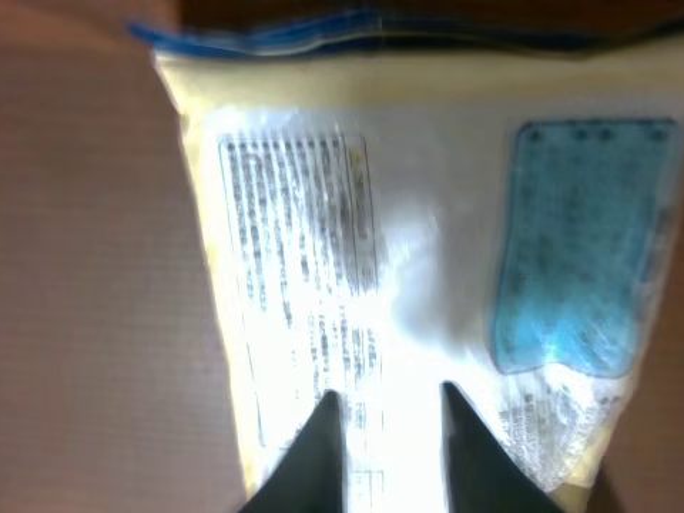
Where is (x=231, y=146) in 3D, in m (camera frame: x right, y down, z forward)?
(-0.032, -0.032, 0.137)

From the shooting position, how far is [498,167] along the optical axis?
13.2cm

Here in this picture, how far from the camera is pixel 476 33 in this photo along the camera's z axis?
0.404 feet

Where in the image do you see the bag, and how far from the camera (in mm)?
(441, 214), 138 mm

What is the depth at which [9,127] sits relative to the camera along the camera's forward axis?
0.145m

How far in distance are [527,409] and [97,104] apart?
6.59 inches

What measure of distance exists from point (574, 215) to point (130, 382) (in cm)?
16.2

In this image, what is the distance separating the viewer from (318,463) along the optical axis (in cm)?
6.5

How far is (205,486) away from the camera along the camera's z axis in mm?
187

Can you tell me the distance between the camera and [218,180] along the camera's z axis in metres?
0.141

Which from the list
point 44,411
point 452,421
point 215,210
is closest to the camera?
point 452,421

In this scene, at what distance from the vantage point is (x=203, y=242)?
0.152 m

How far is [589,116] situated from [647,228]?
0.135 feet

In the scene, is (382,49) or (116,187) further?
(116,187)

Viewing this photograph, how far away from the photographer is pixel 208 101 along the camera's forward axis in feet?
0.442

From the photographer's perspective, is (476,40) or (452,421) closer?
(452,421)

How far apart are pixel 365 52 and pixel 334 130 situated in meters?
0.023

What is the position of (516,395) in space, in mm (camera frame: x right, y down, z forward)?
(60, 47, 153)
